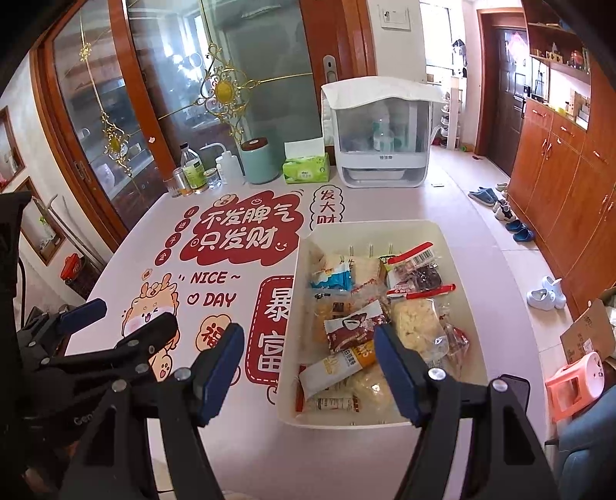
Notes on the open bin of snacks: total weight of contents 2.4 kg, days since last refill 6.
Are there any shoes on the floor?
Yes, on the right.
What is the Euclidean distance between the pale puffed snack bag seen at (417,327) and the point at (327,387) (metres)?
0.142 m
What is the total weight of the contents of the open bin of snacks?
2.4 kg
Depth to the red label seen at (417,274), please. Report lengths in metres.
0.311 m
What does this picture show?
Black robot grippers are held over a table with an open bin of packaged snacks in a home.
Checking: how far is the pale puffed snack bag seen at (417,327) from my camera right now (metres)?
0.258 m
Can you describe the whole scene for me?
A robot with black grippers faces a table covered in a pale pink cloth with red Chinese lettering and cartoon drawings. An open cream bin full of wrapped snacks sits on the table, with a tissue pack, bottles and a clear-fronted white container behind it. Around the table are glass-paned wooden doors, wooden cabinets and shoes on the floor.
